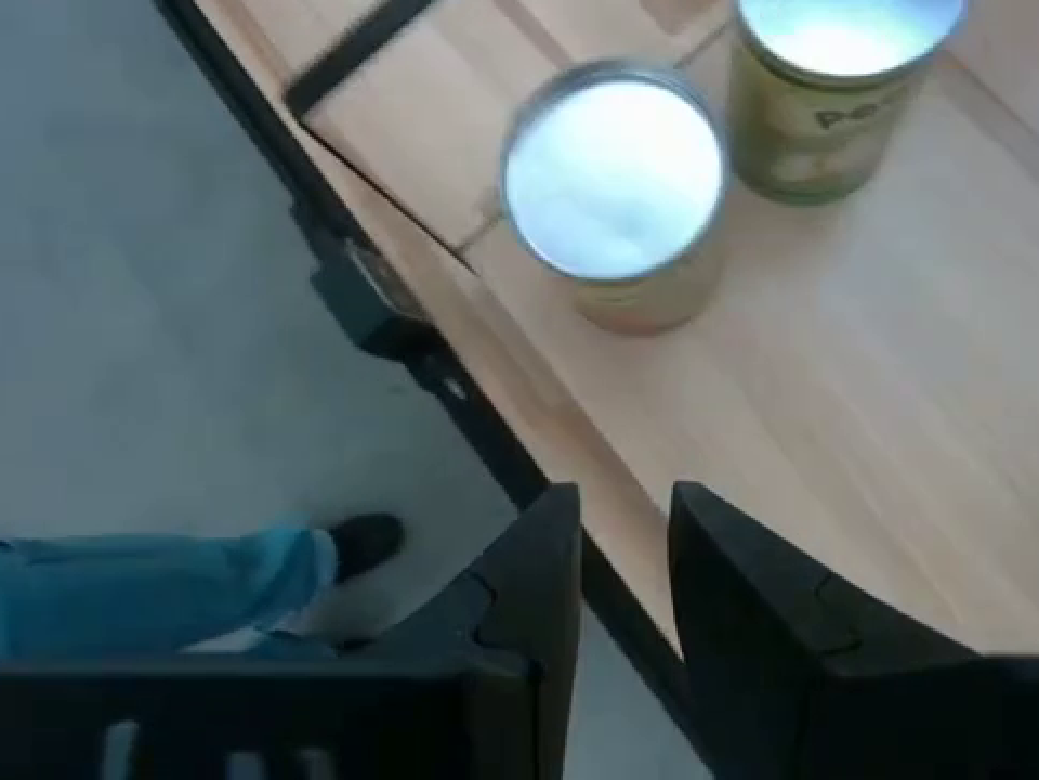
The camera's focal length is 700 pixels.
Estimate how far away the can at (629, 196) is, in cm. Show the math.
Actual size ≈ 6.6 cm
Endpoints: (501, 187), (719, 204)
Apparent size = √((719 - 501)² + (204 - 187)²) = 219 px
Depth = focal length · actual size / apparent size = 700 · 6.6 / 219 = 21.1 cm
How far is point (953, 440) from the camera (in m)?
0.271
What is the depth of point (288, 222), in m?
1.342
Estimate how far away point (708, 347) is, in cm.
29.4
